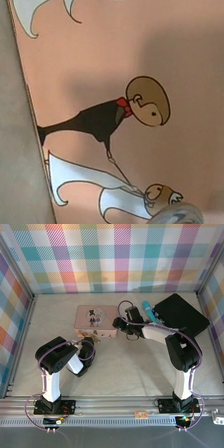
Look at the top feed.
Depth of the pink tin located at (x=213, y=36) from the viewer?
Options: 5 cm | 8 cm
8 cm
What's the range from the camera to the point at (x=4, y=21)?
Options: 32 cm | 18 cm | 10 cm
10 cm
Which is nearer to the camera, would you say: the point at (x=71, y=185) or the point at (x=170, y=79)?
Options: the point at (x=71, y=185) | the point at (x=170, y=79)
the point at (x=170, y=79)
Tell me how far into the scene the point at (x=106, y=96) sits, measured from the camera.
Options: 2 cm | 5 cm | 10 cm | 19 cm
10 cm
what depth is the point at (x=132, y=121) at
Options: 10 cm | 14 cm
10 cm
